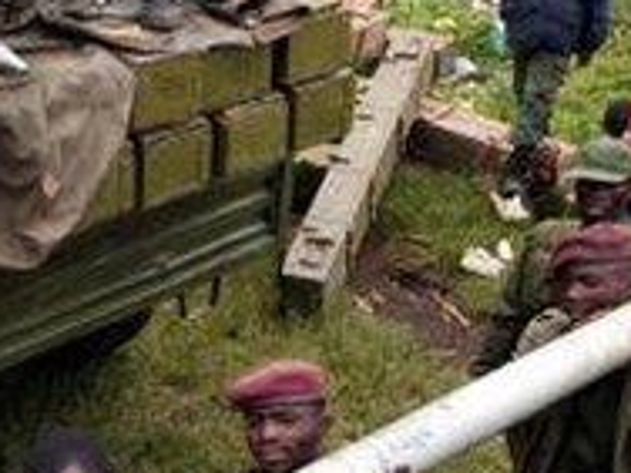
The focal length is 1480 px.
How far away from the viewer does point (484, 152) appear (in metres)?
7.34

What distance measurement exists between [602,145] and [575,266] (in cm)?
69

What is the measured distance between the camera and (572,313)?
3.59 meters

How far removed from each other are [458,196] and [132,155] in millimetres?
3439

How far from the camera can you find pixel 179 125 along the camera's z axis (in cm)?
407

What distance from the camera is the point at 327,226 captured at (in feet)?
19.9

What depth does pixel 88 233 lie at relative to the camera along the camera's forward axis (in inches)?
162

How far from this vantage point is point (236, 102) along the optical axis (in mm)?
4241

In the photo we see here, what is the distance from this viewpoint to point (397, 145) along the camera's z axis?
7165 millimetres

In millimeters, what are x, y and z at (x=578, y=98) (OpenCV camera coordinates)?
(1448, -775, 8503)

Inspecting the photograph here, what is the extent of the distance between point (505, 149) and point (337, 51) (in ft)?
9.71

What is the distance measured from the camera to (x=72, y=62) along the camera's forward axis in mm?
3818

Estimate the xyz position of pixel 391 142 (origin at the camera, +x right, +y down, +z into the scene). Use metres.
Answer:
(0.34, -0.44, 6.91)

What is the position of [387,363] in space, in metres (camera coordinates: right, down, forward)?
(0.26, 0.48, 5.73)

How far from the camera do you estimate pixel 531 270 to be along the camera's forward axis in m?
4.11

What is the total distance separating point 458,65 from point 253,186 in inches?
173
